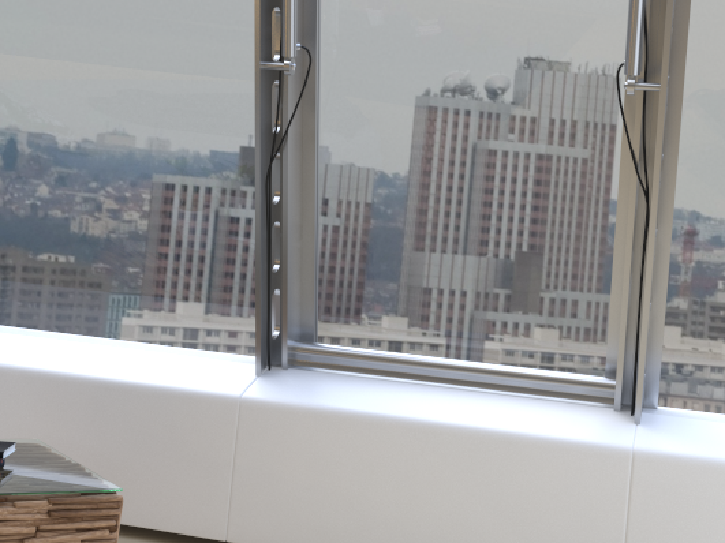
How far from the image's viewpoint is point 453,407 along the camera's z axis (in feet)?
15.7

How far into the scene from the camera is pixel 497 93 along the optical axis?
4777mm

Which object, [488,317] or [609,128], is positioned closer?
[609,128]

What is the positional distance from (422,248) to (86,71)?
166 centimetres

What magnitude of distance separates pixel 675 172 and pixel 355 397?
153 cm

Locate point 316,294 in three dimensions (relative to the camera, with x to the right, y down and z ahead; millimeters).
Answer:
(-200, 96, 5233)

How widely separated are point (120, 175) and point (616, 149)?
2.16 m

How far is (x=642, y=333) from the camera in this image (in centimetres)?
456

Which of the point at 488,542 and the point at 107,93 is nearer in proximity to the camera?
the point at 488,542

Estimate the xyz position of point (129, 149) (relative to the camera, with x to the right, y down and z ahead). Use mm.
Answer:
(-1025, -537, 5297)

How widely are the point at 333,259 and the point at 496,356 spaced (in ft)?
2.62

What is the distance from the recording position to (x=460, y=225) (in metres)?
4.98

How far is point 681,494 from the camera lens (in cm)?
443

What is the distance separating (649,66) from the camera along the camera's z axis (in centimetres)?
455

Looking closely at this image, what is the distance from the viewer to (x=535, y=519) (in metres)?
4.57

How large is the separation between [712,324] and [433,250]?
1150mm

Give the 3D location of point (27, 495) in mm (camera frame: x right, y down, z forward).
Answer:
(-1041, 697, 3816)

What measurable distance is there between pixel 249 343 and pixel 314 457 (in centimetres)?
80

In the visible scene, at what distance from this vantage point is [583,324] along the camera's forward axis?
4.95 meters

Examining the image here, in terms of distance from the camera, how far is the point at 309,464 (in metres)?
4.80

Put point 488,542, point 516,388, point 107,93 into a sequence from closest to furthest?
1. point 488,542
2. point 516,388
3. point 107,93

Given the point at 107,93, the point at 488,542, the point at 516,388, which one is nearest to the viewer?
the point at 488,542

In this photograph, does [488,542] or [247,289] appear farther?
[247,289]
